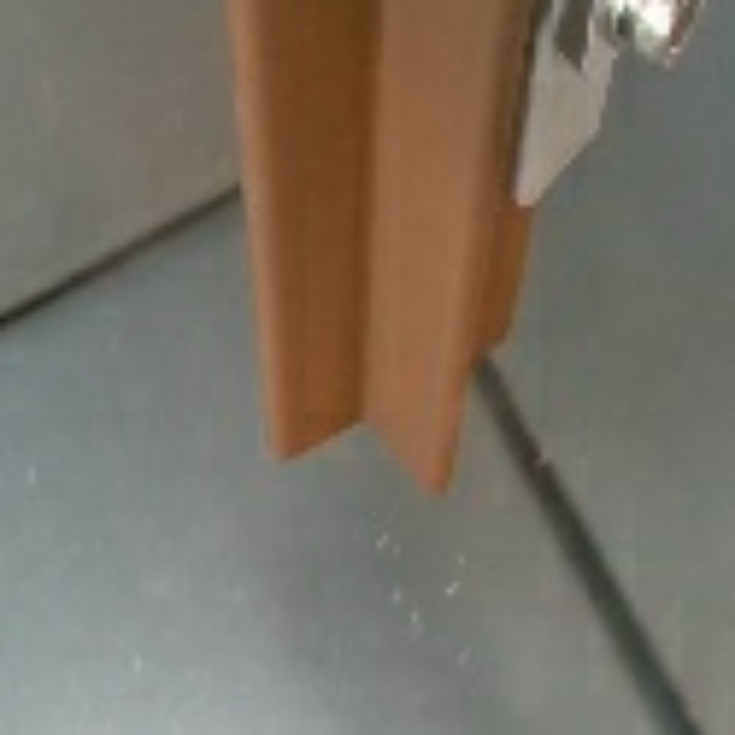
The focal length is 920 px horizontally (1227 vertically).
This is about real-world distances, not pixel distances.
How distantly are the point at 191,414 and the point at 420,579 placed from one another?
0.085 meters

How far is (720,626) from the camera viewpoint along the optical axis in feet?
0.859

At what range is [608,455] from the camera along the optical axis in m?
0.281

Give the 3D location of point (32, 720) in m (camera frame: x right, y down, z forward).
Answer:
(-0.095, 0.074, 0.271)

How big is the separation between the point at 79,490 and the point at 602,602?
16.5cm

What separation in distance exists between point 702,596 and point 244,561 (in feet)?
0.443

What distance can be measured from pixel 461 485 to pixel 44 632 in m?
0.131

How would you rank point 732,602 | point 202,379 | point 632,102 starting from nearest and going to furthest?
1. point 732,602
2. point 632,102
3. point 202,379

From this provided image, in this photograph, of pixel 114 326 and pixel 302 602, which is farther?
pixel 114 326

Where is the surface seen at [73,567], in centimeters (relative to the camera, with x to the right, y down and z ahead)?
(-8.9, 4.5, 28.7)

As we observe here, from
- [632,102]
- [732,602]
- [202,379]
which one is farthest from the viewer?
[202,379]

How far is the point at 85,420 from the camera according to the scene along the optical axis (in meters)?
0.305

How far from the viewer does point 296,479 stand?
11.83 inches

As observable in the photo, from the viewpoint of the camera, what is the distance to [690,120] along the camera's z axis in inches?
10.63

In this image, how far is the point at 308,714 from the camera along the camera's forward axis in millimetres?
275

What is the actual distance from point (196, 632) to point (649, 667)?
0.444ft

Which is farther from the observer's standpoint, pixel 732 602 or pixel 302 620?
pixel 302 620

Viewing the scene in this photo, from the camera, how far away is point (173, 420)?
0.306 m

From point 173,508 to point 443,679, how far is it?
0.092 m

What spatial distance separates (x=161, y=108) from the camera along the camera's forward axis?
0.316 m

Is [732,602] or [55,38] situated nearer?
[732,602]

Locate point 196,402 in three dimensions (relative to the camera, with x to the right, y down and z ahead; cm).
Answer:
(-5.6, 0.8, 30.9)

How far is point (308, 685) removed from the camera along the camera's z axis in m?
0.277
